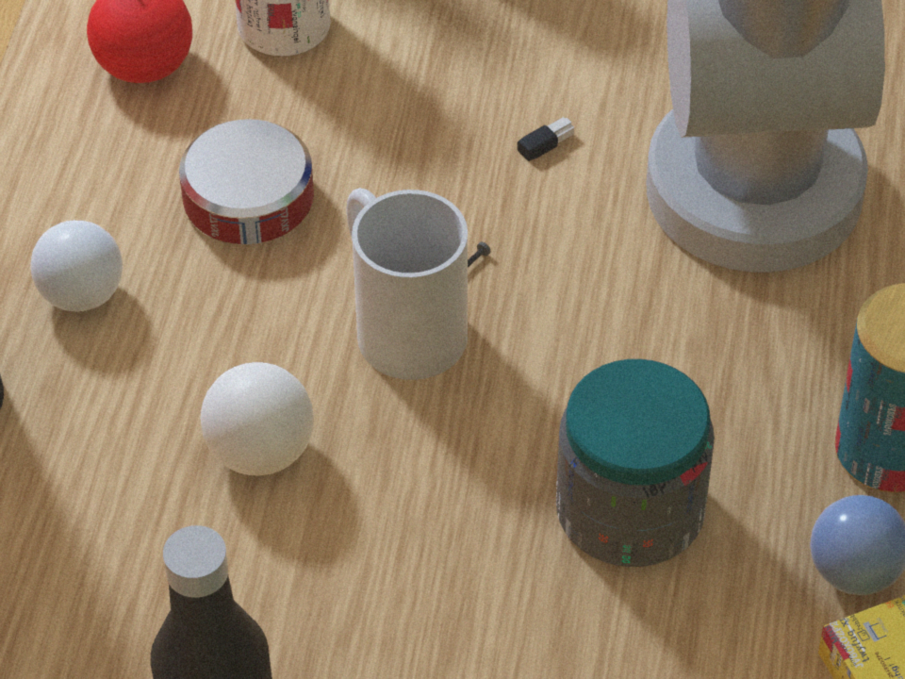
The bolt at pixel (481,251) sits 5.4 ft from the camera.
The direct distance between the bolt at pixel (481,251) and the spot at pixel (623,379) works out to 0.7 ft.
The ball at pixel (859,545) sits 4.8 ft from the camera.
Between the jar at pixel (634,463) and the spot at pixel (231,238), the one lying at greater depth is the spot at pixel (231,238).
In camera coordinates, the spot at pixel (623,379) has a depth of 4.8 ft.
